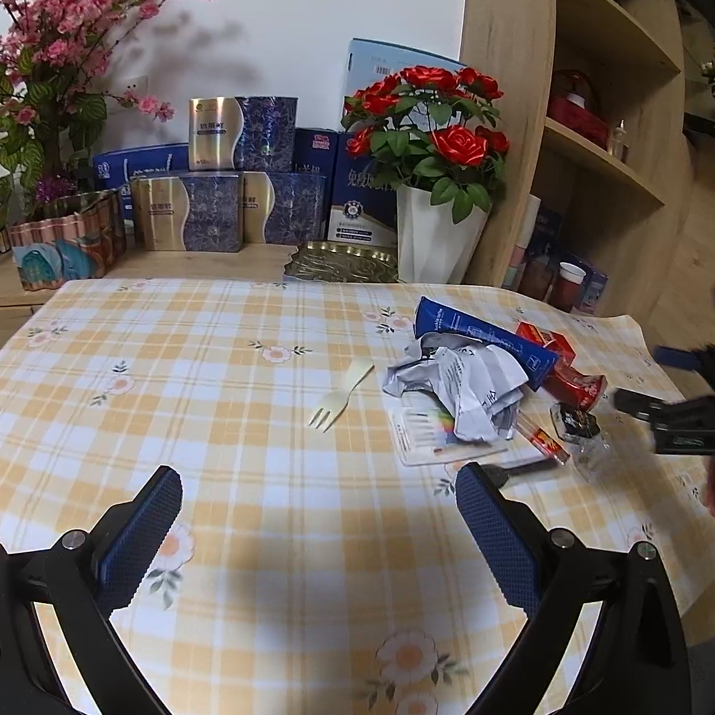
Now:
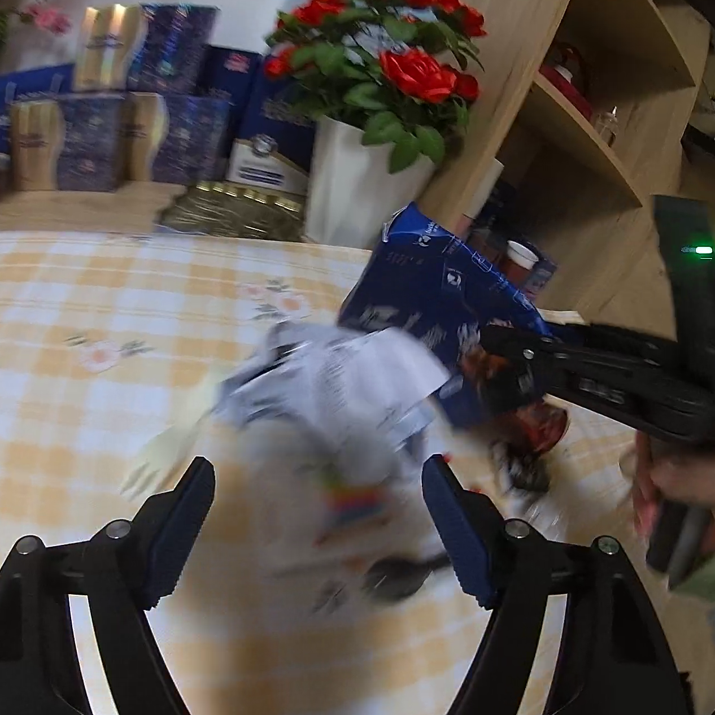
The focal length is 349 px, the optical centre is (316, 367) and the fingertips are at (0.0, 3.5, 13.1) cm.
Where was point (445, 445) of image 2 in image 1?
[520, 408]
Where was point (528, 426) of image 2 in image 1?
[575, 389]
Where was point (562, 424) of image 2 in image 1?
[599, 383]
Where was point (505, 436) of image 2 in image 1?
[558, 399]
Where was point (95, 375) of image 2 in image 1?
[276, 364]
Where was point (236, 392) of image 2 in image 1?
[395, 375]
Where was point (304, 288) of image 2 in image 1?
[406, 313]
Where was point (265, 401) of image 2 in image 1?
[413, 381]
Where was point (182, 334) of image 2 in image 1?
[329, 341]
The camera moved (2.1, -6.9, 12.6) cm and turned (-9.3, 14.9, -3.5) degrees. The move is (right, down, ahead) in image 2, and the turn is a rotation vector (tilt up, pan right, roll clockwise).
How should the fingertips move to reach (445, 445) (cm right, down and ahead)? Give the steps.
Same point in image 1: (520, 408)
Lens distortion: large, but it mostly cancels out here
Corrected for the turn = (520, 408) rotated by (9.3, -14.9, 3.5) degrees = (410, 358)
Disparity in y = 358 - 445 = -87 px
Pixels from centre = 358 - 367 = -9 px
Depth = (focal length * move down - pixels from centre * move ahead) / disparity = (349 * (-6.9) - (-9) * 12.6) / (-87) = (-2408.1 - (-113.4)) / (-87) = -2294.7 / (-87) = 26.4 cm
Right of the camera: about 10.5 cm
Down from the camera: about 6.3 cm
Offset = (right, down, depth) - fingertips = (10.5, 6.3, 26.4) - (0.0, 3.5, 13.1) = (10.5, 2.8, 13.3) cm
Would the fingertips close on that exact spot? no
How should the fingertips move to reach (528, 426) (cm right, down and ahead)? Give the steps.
Same point in image 1: (575, 389)
Lens distortion: large, but it mostly cancels out here
Corrected for the turn = (575, 389) rotated by (9.3, -14.9, 3.5) degrees = (455, 344)
Disparity in y = 344 - 426 = -82 px
Pixels from centre = 344 - 367 = -23 px
Depth = (focal length * move down - pixels from centre * move ahead) / disparity = (349 * (-6.9) - (-23) * 12.6) / (-82) = (-2408.1 - (-289.8)) / (-82) = -2118.3 / (-82) = 25.8 cm
Right of the camera: about 18.4 cm
Down from the camera: about 5.1 cm
Offset = (right, down, depth) - fingertips = (18.4, 5.1, 25.8) - (0.0, 3.5, 13.1) = (18.4, 1.6, 12.7) cm
Would the fingertips close on that exact spot? no
